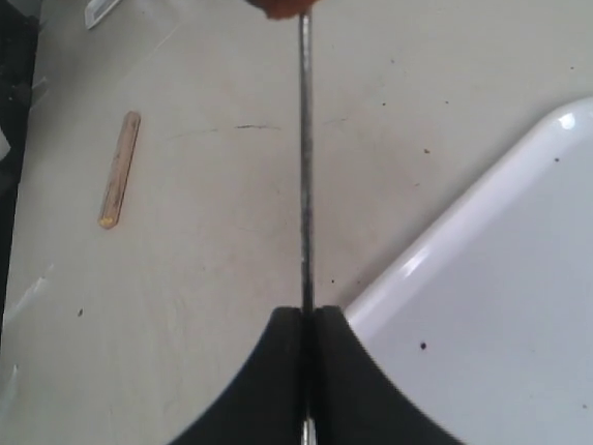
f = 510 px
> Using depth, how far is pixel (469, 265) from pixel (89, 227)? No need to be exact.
A string stretched from pixel (469, 265) to pixel (89, 227) would measure 16 in.
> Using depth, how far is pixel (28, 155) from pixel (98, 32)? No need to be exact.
A string stretched from pixel (28, 155) to pixel (98, 32) would measure 11 in.
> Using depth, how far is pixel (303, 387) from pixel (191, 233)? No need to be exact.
A string stretched from pixel (303, 387) to pixel (191, 233) would measure 13 in.
